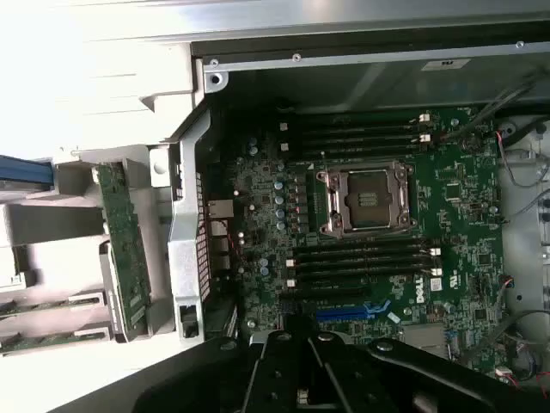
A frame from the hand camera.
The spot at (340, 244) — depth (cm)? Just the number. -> 35.5
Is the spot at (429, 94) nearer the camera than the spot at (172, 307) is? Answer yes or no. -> yes
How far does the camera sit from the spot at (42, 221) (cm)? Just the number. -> 26.2
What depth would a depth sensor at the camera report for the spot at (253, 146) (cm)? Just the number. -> 35.3
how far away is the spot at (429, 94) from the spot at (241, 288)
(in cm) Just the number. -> 26.7
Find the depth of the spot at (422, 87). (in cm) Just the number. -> 29.6
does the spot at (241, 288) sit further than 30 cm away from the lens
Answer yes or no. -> yes
